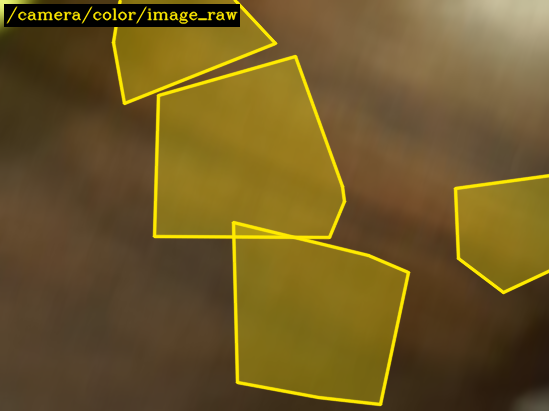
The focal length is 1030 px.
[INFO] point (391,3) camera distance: 163 millimeters
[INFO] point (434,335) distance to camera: 167 millimeters
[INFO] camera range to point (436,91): 164 millimeters
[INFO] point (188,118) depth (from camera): 166 millimeters
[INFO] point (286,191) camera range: 166 millimeters
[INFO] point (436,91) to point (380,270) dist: 30 millimeters
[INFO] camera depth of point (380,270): 166 millimeters
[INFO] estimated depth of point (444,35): 163 millimeters
